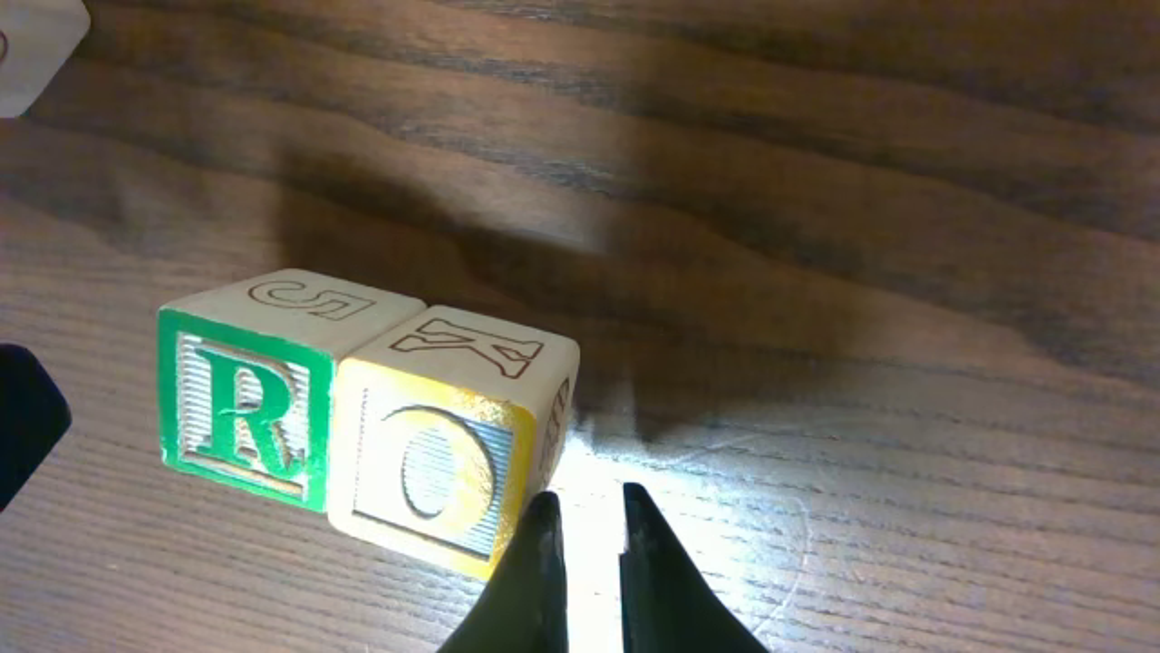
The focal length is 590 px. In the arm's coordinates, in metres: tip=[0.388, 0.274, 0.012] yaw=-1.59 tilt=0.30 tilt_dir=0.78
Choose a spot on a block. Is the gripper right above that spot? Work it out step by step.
Block: pixel (256, 338)
Spot straight below the gripper: (594, 486)
Gap right in the picture ≈ -0.045 m
Gap up in the picture ≈ 0.034 m
Picture right, in the arm's axes = (cos(yaw), sin(yaw)) = (cos(-1.59), sin(-1.59)) = (-0.019, -1.000)
Picture up, in the arm's axes = (-sin(yaw), cos(yaw)) = (1.000, -0.019)
Move = gap right · picture right + gap up · picture up = -0.045 · (-0.019, -1.000) + 0.034 · (1.000, -0.019) = (0.035, 0.044) m
Target = tip + move = (0.388, 0.274) + (0.035, 0.044) = (0.423, 0.318) m
Distance to move = √(0.035² + 0.044²) = 0.056 m
Lined up (within 0.02 m)? 0.056 ≥ 0.02, so no
